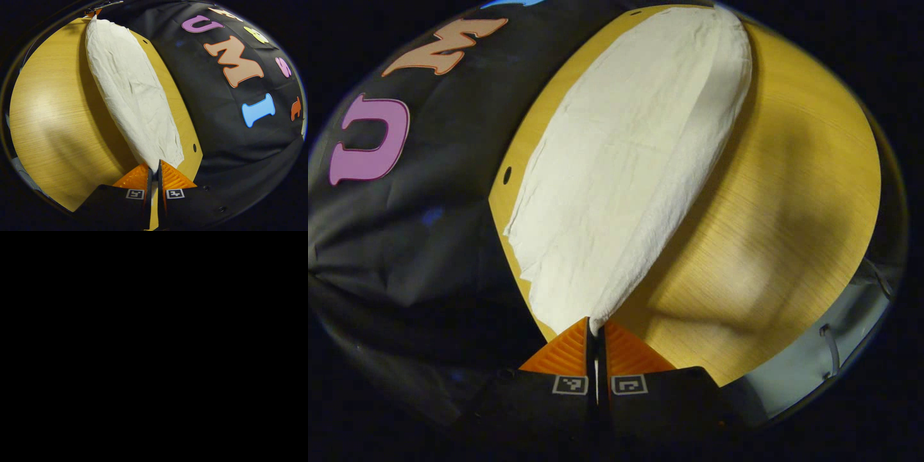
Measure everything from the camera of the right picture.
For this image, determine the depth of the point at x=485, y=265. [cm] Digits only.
62.0
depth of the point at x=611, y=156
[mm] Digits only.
214
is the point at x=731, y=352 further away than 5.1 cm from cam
yes
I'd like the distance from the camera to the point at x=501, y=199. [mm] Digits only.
472
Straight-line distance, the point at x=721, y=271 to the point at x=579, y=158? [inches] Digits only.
8.8
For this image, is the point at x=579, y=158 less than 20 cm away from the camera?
no
